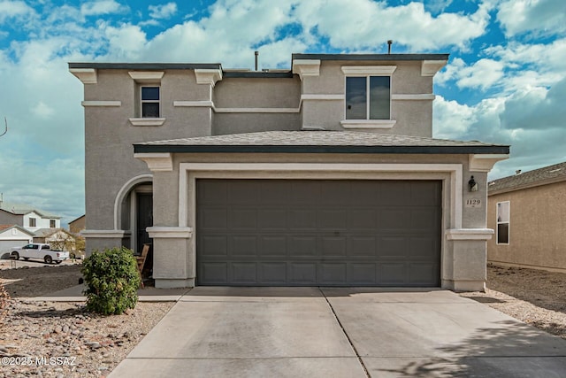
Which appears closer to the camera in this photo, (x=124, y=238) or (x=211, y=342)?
(x=211, y=342)

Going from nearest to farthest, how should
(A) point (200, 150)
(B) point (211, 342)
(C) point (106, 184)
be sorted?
(B) point (211, 342)
(A) point (200, 150)
(C) point (106, 184)

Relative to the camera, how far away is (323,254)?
9.29m

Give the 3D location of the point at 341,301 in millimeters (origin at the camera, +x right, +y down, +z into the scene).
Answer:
(1184, 2260, 7797)

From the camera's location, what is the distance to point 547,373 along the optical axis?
449 centimetres

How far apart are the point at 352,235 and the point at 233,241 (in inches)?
113

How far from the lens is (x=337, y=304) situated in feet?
24.8

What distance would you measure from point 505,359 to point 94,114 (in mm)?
12373

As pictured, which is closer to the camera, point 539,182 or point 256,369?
point 256,369

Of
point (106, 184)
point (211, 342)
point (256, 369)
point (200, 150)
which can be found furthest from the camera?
point (106, 184)

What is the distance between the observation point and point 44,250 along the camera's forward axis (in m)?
34.2

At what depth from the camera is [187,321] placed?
20.9 ft

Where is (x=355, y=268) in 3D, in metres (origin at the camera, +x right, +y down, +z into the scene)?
(1.75, 1.91, 9.27)

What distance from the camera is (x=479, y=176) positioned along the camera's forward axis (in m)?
8.96

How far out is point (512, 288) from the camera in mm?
10070

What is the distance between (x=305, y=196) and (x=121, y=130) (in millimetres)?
6690

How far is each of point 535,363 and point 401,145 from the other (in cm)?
506

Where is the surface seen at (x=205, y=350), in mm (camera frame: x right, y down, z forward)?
(-1024, 2131, 5129)

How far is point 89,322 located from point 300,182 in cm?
525

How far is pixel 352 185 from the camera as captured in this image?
369 inches

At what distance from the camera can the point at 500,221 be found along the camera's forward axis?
15922 mm

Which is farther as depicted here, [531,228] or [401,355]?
[531,228]

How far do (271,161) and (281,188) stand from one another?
2.39 ft
